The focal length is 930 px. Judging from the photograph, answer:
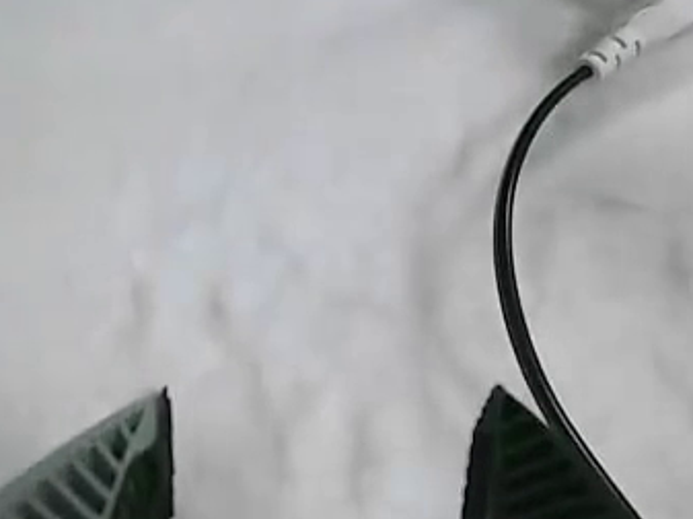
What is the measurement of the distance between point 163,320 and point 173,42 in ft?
0.341

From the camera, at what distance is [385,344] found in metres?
0.224

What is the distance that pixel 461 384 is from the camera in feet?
0.711

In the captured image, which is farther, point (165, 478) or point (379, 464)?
point (379, 464)

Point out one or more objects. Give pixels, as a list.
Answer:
- thin cords [506,260]

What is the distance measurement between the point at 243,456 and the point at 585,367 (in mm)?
79

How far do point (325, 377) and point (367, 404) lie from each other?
0.012 metres

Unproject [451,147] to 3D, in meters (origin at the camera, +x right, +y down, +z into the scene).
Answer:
(0.028, -0.030, 0.255)

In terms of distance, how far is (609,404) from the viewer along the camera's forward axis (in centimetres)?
21.0

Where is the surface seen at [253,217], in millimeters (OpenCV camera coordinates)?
(-25, -11, 250)

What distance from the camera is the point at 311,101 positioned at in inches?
10.65

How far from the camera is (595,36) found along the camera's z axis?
269 millimetres

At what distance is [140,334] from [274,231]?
0.147ft

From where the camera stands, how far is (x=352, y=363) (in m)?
0.223

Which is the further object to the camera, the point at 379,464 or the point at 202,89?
the point at 202,89

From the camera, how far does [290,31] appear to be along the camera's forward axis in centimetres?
28.8

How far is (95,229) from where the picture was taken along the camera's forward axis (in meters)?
0.255

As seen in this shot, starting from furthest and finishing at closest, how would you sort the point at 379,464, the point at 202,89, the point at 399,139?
the point at 202,89
the point at 399,139
the point at 379,464
